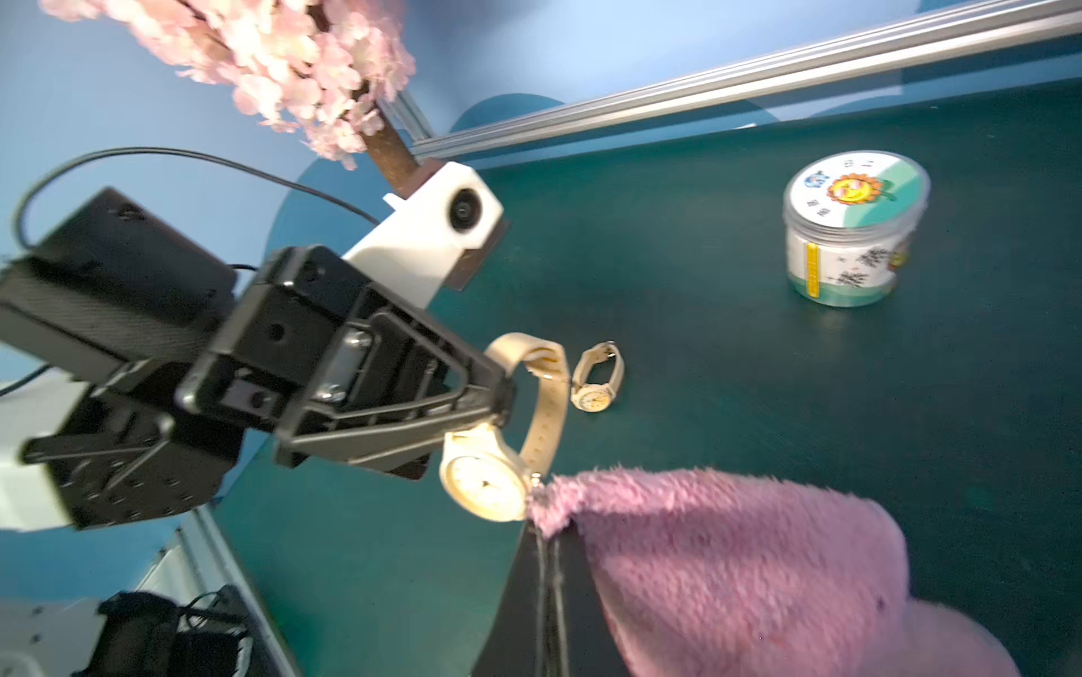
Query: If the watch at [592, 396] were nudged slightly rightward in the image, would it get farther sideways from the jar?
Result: no
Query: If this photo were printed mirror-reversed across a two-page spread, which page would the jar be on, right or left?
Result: left
